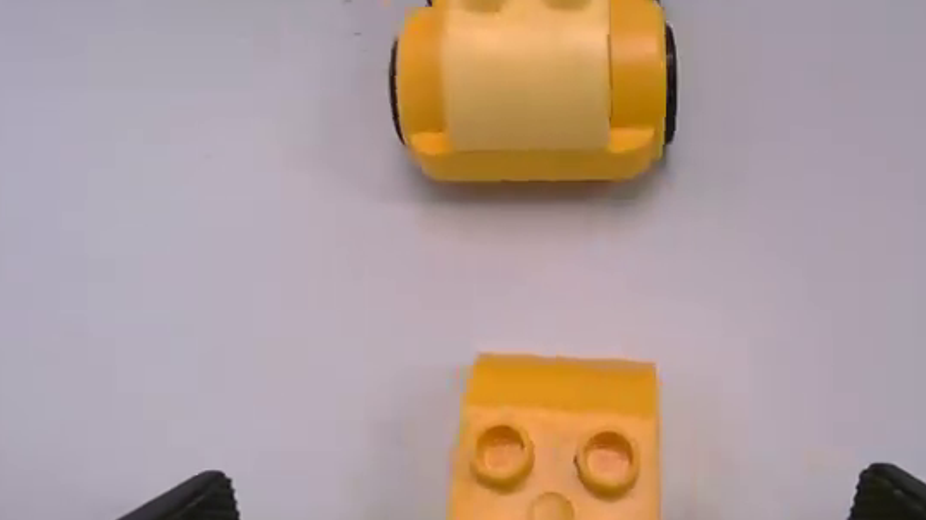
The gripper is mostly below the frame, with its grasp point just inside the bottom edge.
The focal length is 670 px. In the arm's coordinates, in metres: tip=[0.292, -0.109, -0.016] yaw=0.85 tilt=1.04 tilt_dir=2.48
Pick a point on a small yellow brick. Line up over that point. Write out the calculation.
Small yellow brick: at (549, 515)
Where the gripper would land: (549, 511)
Offset right in the picture ≈ 0.001 m
Offset up in the picture ≈ -0.001 m
Picture right, in the arm's axes = (cos(yaw), sin(yaw)) = (cos(0.85), sin(0.85)) = (0.660, 0.751)
Picture up, in the arm's axes = (-sin(yaw), cos(yaw)) = (-0.751, 0.660)
Move = offset right × picture right + offset up × picture up = 0.001 × (0.660, 0.751) + (-0.001) × (-0.751, 0.660) = (0.001, 0.000) m
Target = tip + move = (0.292, -0.109) + (0.001, 0.000) = (0.293, -0.109) m
Distance to move = √(0.001² + 0.000²) = 0.001 m
Lined up before the move (within 0.02 m)? 0.001 < 0.02, so yes
